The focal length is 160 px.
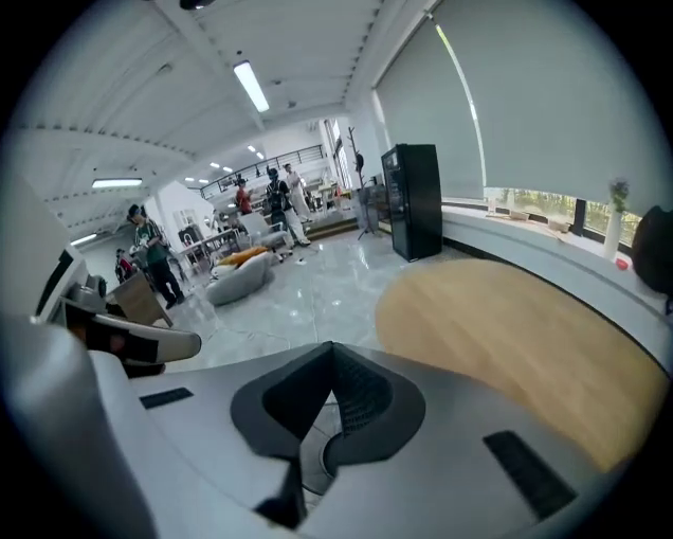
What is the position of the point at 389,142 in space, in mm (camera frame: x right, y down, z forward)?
(905, -2133, 2185)

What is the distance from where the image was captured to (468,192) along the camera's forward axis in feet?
4.060

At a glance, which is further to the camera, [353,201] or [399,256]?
[353,201]

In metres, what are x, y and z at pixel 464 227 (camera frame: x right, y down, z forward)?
(1.213, -0.397, 1.258)

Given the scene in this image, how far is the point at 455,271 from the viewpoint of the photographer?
1.389 ft

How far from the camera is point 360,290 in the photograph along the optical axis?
1.256m

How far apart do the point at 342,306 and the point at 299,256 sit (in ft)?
5.068

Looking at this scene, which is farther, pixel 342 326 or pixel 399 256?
pixel 399 256

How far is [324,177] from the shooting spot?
16.395ft

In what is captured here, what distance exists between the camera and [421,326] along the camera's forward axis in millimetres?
296

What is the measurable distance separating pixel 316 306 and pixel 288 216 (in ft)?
6.872

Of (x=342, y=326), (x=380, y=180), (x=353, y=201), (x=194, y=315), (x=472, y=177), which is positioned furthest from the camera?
(x=353, y=201)

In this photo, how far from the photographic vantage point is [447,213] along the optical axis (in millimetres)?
1416

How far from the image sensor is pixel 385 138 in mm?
2200

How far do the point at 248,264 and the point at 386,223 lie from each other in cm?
205.7

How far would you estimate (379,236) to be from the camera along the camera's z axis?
2.420m

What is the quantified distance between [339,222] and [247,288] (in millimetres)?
2415

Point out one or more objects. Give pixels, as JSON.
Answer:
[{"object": "round wooden table", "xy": [526, 339]}]
